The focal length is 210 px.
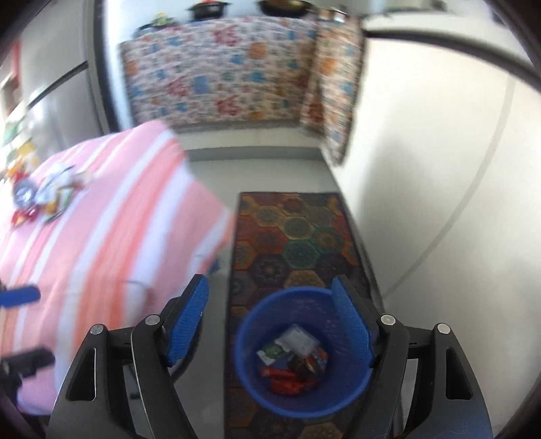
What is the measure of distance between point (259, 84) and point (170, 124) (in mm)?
497

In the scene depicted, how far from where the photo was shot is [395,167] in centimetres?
45.4

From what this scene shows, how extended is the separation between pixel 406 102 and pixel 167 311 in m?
0.573

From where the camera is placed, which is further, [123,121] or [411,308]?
[123,121]

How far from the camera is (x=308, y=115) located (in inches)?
34.33

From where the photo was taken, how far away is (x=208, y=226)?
308mm

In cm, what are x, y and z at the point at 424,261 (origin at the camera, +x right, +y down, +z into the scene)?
(33.6, 8.2, 35.3)

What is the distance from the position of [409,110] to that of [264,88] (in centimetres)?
68.7

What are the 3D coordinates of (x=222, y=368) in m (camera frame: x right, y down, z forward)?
(-0.126, 0.399, 0.465)

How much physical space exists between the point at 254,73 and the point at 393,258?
2.983ft

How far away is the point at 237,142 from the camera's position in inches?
42.03

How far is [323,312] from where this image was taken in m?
0.433

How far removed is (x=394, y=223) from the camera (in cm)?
47.7

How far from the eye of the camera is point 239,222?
833 mm

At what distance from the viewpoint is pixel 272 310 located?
40.1 centimetres

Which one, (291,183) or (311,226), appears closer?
(311,226)

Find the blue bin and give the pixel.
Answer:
[250, 378]

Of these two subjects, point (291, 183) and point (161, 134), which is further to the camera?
point (291, 183)
